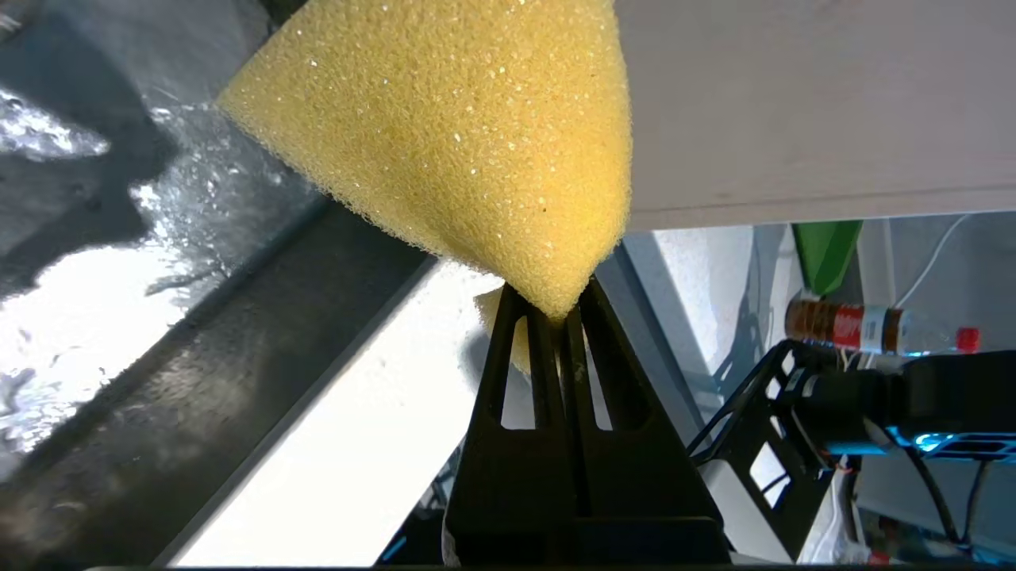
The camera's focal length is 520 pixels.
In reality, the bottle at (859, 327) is 6.0cm wide.
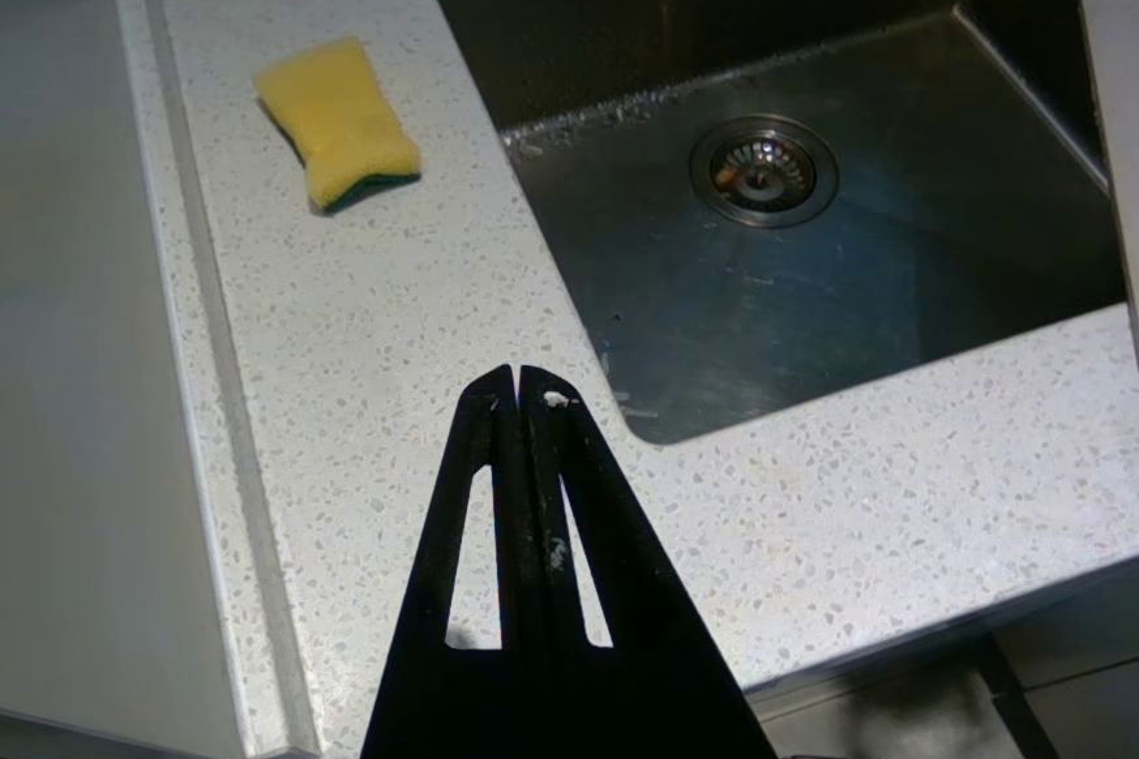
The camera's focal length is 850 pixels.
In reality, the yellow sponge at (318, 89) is 4.8cm wide.
